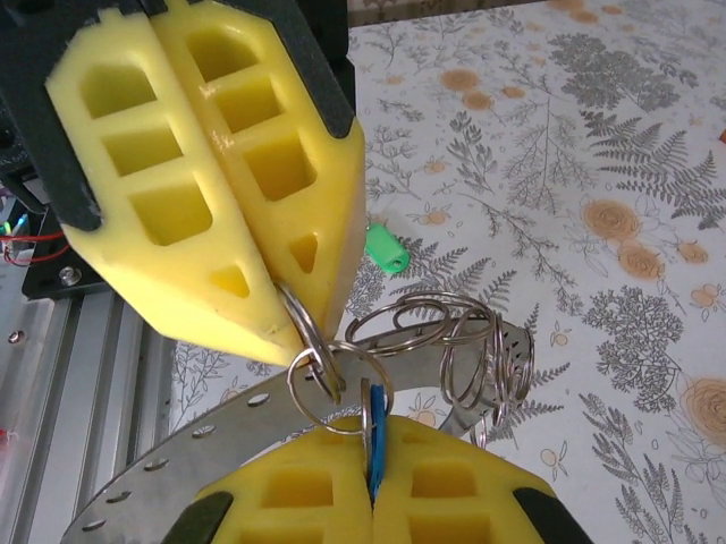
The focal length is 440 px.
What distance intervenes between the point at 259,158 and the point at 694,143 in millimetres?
436

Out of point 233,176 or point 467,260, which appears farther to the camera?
point 467,260

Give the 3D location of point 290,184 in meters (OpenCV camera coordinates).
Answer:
(-0.014, -0.016, 0.082)

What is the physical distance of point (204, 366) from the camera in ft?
0.904

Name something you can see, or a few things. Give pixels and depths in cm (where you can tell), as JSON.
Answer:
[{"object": "keyring", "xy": [321, 353]}, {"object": "table", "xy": [590, 136], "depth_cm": 38.9}, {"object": "green key", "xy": [386, 248], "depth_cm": 31.8}]

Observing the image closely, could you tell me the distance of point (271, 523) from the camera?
0.189 ft

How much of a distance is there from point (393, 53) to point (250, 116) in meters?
0.464

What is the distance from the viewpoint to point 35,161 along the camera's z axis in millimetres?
68

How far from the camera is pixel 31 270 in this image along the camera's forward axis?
0.314 meters

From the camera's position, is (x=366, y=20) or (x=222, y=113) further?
(x=366, y=20)

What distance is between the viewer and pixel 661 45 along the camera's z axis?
47.2 centimetres

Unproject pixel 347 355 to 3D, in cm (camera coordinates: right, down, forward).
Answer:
(-0.4, 1.6, 8.6)

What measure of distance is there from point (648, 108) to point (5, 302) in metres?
0.557

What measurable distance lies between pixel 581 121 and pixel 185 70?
41.1cm

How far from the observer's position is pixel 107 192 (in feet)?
0.223

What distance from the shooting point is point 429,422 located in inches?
9.78

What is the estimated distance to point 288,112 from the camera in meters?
0.077

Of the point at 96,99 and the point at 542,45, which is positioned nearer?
the point at 96,99
